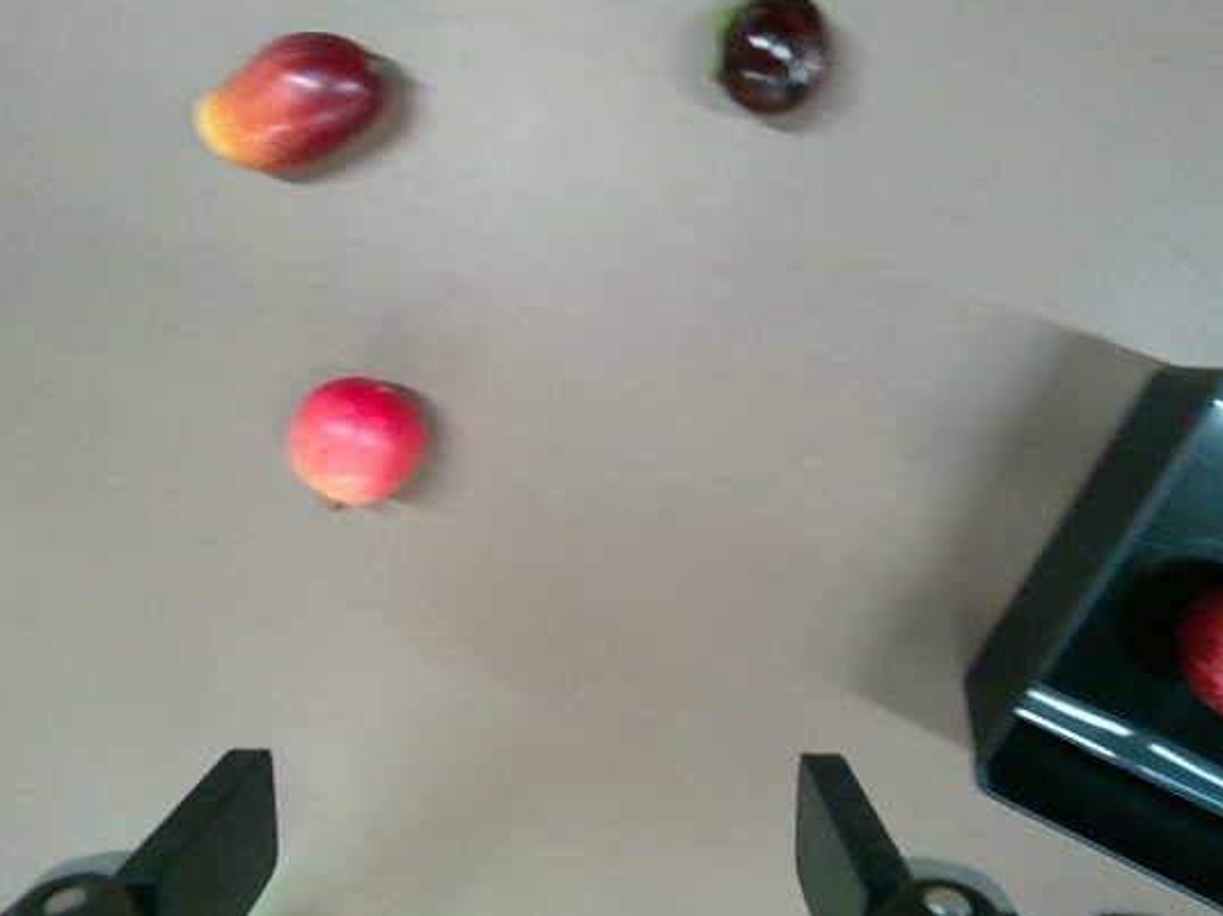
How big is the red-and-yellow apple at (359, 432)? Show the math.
Physical size ≈ 8.0 cm
Endpoints: (308, 484), (400, 392)
Size in pixels = sqrt((400 - 308)^2 + (484 - 392)^2) = 130 px
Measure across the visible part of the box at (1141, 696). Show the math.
Physical size ≈ 24.7 cm
Endpoints: (1141, 395), (1141, 866)
Size in pixels = 866 - 395 = 471 px
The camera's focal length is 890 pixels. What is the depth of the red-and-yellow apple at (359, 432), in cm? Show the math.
Depth = focal length * physical size / size in pixels = 890 * 8.0 / 130 = 54.8 cm
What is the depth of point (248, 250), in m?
0.59
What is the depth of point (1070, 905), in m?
0.56
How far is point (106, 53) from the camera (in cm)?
58.5
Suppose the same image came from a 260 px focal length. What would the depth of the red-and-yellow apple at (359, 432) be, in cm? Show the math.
Depth = focal length * physical size / size in pixels = 260 * 8.0 / 130 = 16.0 cm
